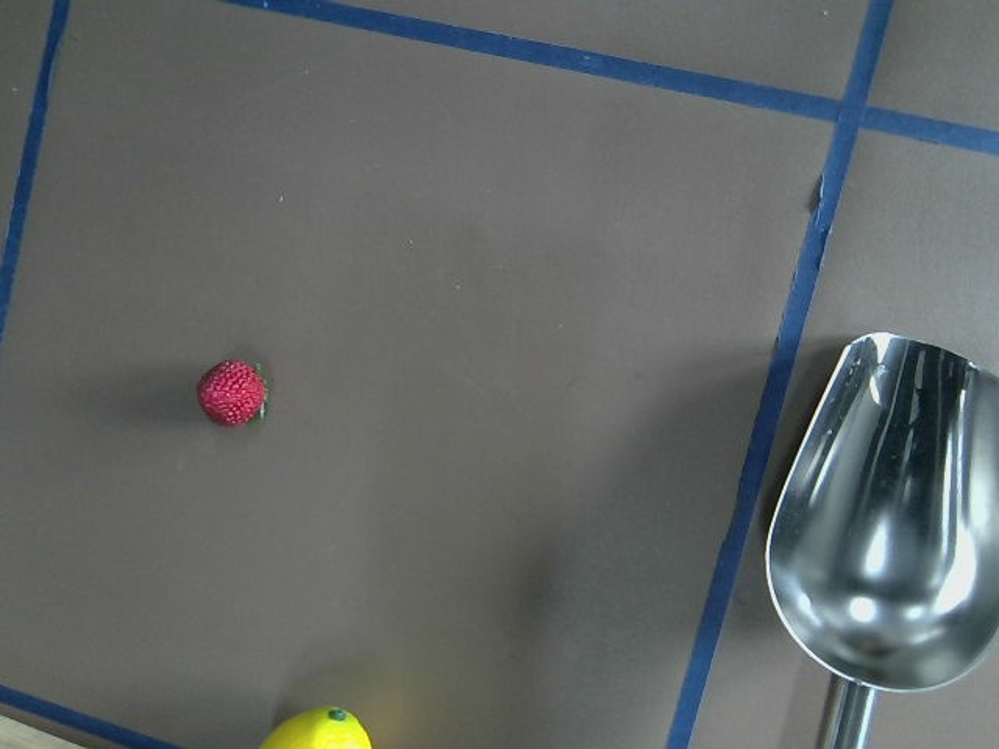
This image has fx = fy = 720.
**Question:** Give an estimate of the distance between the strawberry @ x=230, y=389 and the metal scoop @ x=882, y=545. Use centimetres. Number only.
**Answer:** 29.8

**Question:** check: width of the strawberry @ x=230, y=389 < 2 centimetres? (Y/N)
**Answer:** N

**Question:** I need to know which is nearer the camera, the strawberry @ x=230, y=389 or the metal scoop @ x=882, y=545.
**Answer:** metal scoop

